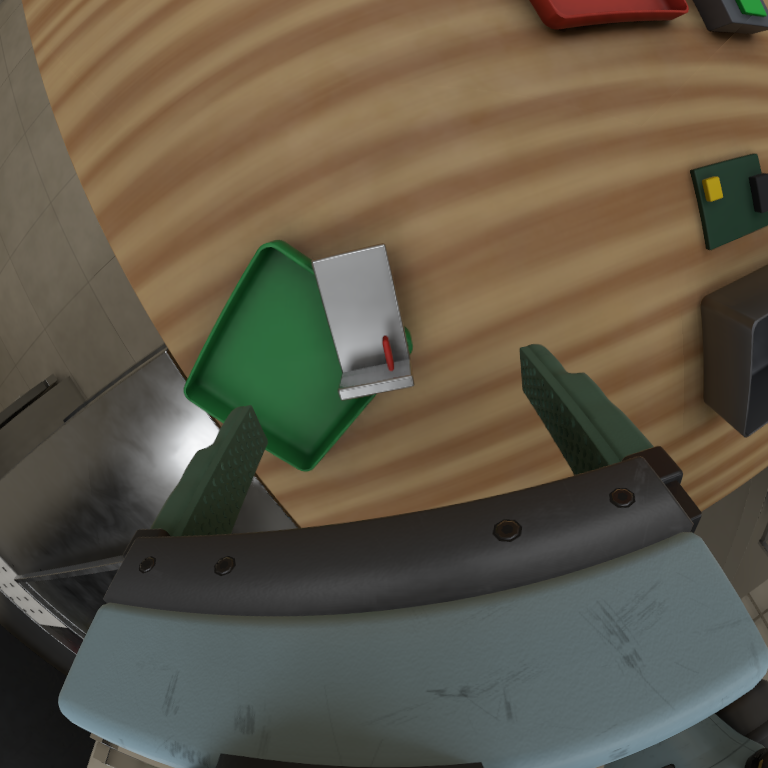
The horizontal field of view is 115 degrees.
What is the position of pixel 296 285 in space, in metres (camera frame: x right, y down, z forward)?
(-0.065, -0.073, 0.273)

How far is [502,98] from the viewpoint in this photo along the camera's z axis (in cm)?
21.1

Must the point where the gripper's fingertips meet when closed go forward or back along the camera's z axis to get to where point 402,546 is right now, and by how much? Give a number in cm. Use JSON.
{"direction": "back", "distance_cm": 9.4}

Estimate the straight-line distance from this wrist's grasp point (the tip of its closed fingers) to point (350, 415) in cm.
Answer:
15.4

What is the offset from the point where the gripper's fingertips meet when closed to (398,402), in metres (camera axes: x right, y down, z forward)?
(0.011, 0.010, 0.167)

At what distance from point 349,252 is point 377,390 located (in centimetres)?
9.1

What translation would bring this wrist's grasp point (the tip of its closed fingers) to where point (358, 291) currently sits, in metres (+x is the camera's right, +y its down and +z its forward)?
(-0.017, -0.066, 0.092)

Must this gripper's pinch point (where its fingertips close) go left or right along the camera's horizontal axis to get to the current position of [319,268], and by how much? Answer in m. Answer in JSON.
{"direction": "left", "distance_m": 0.043}

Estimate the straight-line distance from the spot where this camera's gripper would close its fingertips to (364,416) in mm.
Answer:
176

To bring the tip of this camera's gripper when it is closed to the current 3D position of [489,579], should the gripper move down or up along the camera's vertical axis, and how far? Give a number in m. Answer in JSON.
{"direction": "down", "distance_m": 0.022}

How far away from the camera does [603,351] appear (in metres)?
0.30

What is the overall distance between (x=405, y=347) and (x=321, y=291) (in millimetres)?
69

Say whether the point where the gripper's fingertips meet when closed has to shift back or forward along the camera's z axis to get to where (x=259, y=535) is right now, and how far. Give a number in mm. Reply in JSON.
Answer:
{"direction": "back", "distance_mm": 86}

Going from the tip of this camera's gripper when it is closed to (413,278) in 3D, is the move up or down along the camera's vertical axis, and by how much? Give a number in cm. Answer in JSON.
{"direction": "up", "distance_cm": 8.3}

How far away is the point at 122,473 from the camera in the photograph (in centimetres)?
39.4

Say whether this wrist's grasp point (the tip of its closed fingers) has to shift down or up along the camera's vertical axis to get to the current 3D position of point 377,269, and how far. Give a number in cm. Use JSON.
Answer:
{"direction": "up", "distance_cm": 7.9}

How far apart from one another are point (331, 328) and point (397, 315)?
4.6cm

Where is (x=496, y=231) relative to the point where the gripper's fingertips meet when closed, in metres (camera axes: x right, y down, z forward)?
(0.082, -0.117, 0.104)

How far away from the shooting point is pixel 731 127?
0.628ft

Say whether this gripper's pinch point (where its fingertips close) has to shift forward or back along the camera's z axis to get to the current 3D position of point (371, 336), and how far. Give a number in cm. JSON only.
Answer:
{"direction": "forward", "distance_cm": 10.6}
